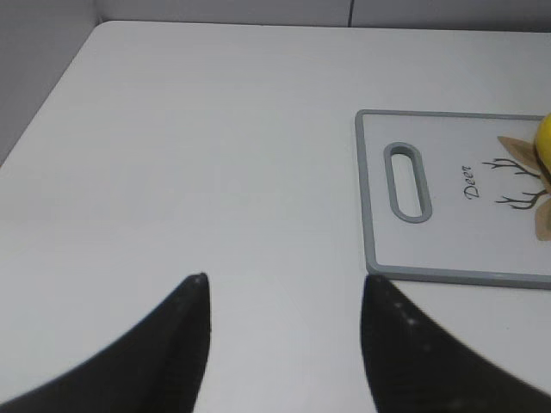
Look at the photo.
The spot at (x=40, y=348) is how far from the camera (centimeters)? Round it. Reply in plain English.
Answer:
The distance from the camera to the spot at (x=40, y=348) is 34 centimeters.
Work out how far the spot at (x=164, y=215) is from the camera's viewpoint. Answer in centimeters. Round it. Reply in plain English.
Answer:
The camera sees the spot at (x=164, y=215) at a depth of 42 centimeters.
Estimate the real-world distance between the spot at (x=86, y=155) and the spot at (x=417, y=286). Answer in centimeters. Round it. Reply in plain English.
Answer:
The estimated distance from the spot at (x=417, y=286) to the spot at (x=86, y=155) is 37 centimeters.
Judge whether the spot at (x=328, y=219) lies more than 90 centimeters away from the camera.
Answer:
no
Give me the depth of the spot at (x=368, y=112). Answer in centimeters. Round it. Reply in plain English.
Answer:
The z-distance from the camera to the spot at (x=368, y=112) is 51 centimeters.
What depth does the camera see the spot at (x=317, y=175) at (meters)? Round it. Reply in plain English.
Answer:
From the viewpoint of this photo, the spot at (x=317, y=175) is 0.46 meters away.
